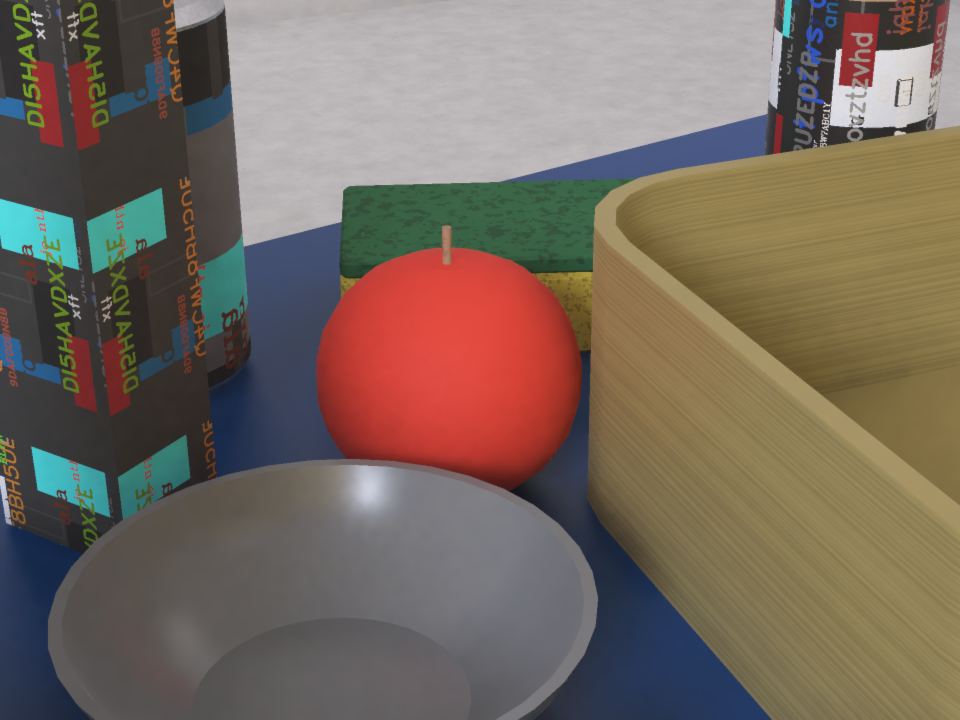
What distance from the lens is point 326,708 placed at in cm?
37.9

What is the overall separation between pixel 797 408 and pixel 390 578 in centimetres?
12.0

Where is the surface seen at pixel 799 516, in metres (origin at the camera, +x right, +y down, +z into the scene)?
(0.067, 0.033, 0.352)

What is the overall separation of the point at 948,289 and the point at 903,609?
0.709ft

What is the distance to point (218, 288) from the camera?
508 mm

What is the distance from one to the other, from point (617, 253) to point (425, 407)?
63 mm

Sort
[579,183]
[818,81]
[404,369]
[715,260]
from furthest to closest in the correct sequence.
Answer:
[579,183] > [818,81] > [715,260] > [404,369]

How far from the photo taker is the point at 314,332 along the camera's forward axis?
56.3 centimetres

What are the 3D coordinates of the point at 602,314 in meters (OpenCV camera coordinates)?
(0.032, -0.012, 0.431)

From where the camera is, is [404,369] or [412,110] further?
[412,110]

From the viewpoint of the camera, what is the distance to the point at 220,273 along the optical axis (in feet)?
1.67

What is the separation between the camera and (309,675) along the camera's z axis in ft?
1.28

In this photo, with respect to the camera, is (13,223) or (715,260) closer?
(13,223)

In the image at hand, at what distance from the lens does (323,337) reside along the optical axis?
1.483 feet

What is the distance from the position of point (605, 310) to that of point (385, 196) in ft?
0.56

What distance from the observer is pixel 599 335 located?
436 millimetres

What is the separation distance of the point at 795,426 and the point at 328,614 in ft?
0.43

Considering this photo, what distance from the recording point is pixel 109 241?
1.309 ft

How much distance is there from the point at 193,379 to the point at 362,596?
75 mm

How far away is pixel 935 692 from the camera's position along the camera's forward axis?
0.32 metres

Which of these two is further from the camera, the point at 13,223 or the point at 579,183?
the point at 579,183

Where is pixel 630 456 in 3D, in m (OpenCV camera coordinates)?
(0.039, 0.025, 0.429)

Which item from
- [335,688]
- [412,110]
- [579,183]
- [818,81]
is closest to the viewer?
[335,688]
